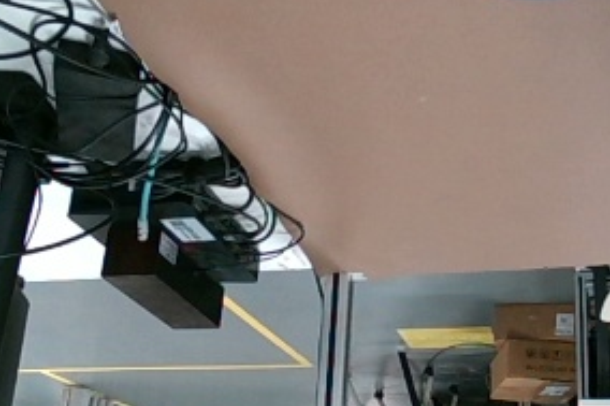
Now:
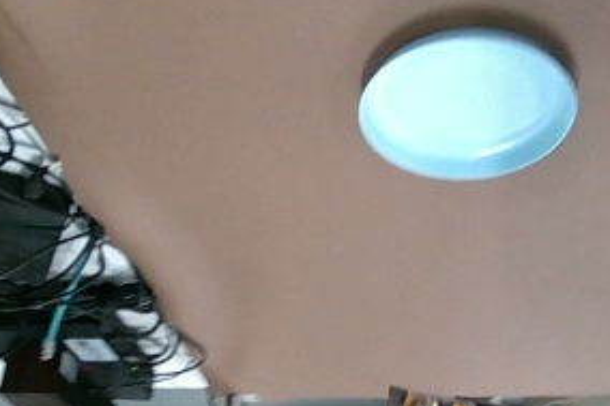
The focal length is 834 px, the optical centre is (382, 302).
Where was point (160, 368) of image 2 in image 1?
[260, 247]
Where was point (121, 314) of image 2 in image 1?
[212, 190]
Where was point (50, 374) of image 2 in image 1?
[150, 255]
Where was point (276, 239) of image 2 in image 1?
[355, 92]
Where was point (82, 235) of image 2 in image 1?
[156, 103]
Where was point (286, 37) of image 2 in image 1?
out of view
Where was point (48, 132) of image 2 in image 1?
out of view
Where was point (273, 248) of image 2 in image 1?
[355, 103]
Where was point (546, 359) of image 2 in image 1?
out of view
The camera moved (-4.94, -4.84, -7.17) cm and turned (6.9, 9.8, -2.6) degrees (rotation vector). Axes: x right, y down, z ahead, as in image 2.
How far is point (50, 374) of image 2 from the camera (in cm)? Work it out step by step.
Match in image 1: (150, 255)
Lens distortion: small
Without the rotation = (150, 255) rotated by (-6.9, -9.8, 2.6) degrees = (-13, 341)
Disparity in x = -13 − 50 = -63 px
Pixels from centre = -13 − 382 = -395 px
Depth = (focal length × move right − pixels from centre × move ahead) / disparity = (834 × (-4.94) − (-395) × (-7.17)) / (-63) = (-4119.96 − 2832.15) / (-63) = -6952.11 / (-63) = 110.4 cm
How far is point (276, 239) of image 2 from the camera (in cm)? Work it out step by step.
Match in image 1: (355, 92)
Lens distortion: small
Without the rotation = (355, 92) rotated by (-6.9, -9.8, 2.6) degrees = (220, 189)
Disparity in x = 220 − 276 = -56 px
Pixels from centre = 220 − 382 = -162 px
Depth = (focal length × move right − pixels from centre × move ahead) / disparity = (834 × (-4.94) − (-162) × (-7.17)) / (-56) = (-4119.96 − 1161.54) / (-56) = -5281.5 / (-56) = 94.3 cm
